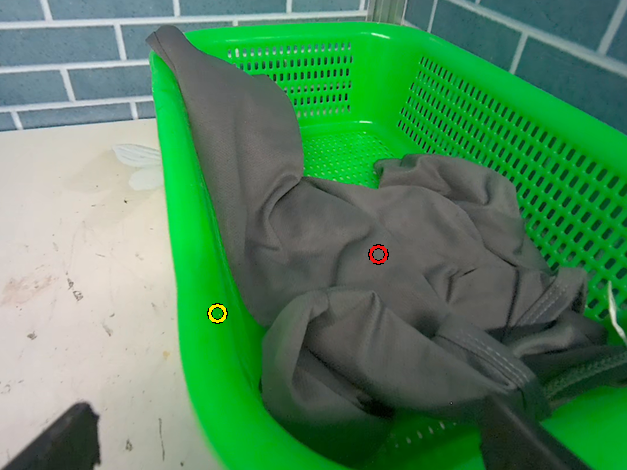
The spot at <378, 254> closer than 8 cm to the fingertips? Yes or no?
no
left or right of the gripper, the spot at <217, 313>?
left
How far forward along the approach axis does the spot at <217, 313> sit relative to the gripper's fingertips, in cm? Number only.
3.8
